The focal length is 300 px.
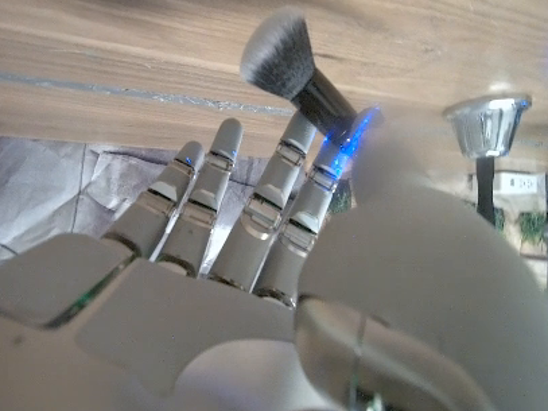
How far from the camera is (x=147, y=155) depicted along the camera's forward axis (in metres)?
0.539

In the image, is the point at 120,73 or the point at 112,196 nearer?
the point at 120,73

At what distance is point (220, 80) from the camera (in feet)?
0.880

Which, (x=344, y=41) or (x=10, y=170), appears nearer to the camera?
(x=344, y=41)

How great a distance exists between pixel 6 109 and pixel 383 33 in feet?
1.361

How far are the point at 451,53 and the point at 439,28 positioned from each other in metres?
0.040

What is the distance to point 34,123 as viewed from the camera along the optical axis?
0.386m

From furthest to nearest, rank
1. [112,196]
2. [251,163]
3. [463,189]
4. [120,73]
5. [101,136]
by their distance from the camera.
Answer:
[463,189]
[251,163]
[112,196]
[101,136]
[120,73]

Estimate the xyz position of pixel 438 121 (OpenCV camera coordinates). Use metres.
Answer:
(0.208, -0.099, 0.407)

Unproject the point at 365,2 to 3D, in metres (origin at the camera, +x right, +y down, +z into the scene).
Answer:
(0.051, -0.108, 0.178)

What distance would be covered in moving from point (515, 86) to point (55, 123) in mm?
532

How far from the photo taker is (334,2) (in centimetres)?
17.7

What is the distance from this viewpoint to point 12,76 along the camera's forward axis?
0.813 ft

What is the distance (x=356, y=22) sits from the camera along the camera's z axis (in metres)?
0.195

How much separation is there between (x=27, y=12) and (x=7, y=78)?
0.410 feet

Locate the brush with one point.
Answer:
(282, 59)

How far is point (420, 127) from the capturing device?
1.416 ft

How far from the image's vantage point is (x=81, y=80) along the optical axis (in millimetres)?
260
